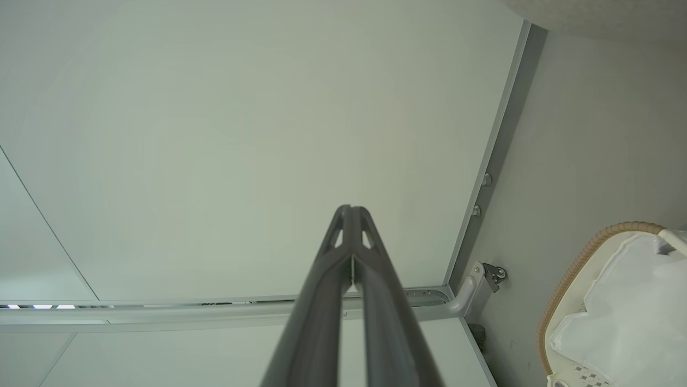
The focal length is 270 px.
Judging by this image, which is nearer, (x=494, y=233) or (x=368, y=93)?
(x=368, y=93)

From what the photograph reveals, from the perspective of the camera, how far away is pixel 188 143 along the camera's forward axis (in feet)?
2.002

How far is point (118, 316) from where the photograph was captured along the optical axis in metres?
0.751

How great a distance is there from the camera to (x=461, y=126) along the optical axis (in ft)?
2.120

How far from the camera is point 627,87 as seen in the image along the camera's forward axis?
0.410m

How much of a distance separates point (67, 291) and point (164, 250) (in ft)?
1.159

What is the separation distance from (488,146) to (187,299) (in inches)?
40.31

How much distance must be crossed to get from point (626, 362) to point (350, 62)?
0.683 m

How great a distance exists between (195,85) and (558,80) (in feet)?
2.515

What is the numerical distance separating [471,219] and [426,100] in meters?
0.477

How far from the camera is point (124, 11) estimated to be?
1.562 ft

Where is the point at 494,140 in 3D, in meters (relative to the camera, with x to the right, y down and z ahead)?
(0.382, -0.135, 0.669)

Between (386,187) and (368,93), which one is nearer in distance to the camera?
(368,93)

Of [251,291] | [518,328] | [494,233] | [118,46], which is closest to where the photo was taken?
[118,46]

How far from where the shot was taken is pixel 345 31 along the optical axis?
0.529 metres

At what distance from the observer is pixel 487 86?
59.8 cm

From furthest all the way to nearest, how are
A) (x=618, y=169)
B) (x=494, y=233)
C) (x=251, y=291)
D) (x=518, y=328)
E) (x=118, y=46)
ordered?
(x=251, y=291)
(x=494, y=233)
(x=518, y=328)
(x=118, y=46)
(x=618, y=169)

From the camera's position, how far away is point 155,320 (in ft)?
2.501

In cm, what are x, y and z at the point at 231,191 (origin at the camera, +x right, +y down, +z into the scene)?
(-28.7, -0.4, 68.4)

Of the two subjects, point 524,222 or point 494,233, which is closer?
point 524,222

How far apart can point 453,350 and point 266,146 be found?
2.409 feet

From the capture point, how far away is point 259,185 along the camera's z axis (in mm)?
685

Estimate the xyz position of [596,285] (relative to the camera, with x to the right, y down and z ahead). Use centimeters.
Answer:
(35.9, 13.1, 36.6)
